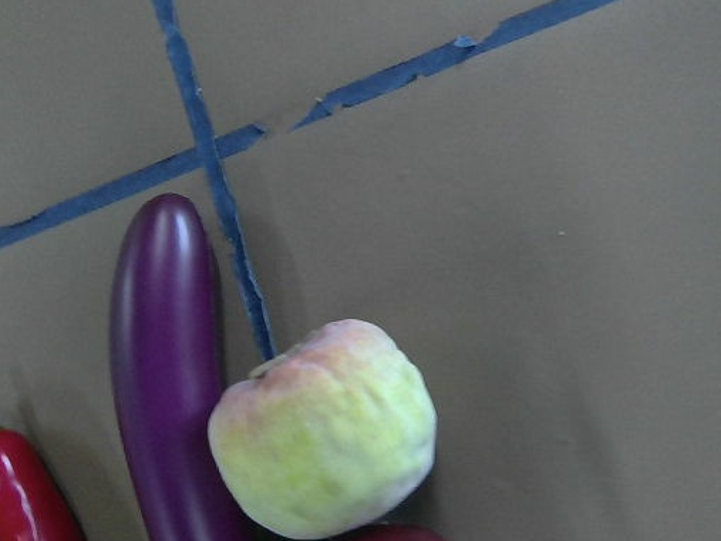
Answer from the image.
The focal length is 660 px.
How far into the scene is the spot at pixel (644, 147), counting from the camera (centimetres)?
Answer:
25.8 centimetres
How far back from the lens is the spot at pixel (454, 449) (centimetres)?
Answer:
26.6 centimetres
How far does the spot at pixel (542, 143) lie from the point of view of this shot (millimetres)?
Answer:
268 millimetres
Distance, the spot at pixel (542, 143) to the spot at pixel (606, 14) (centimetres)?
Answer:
5.7 centimetres
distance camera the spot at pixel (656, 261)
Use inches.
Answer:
10.0 inches
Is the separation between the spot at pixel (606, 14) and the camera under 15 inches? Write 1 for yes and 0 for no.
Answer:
1
